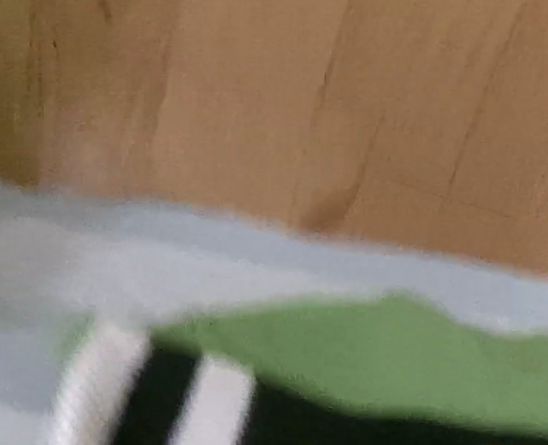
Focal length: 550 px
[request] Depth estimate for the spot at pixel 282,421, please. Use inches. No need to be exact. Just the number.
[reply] 8
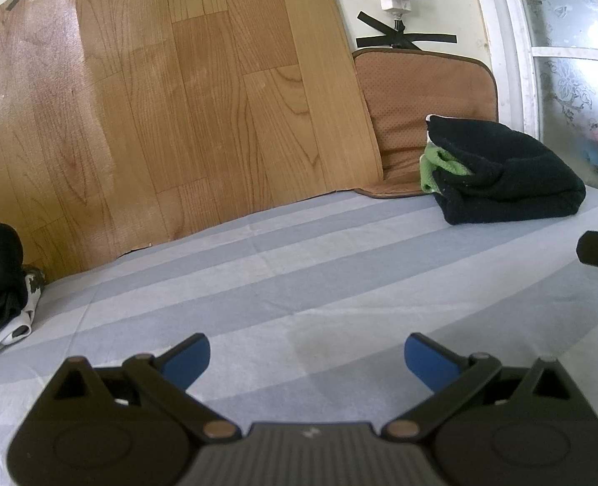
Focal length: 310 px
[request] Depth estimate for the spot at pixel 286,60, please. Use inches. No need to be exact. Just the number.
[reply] 16
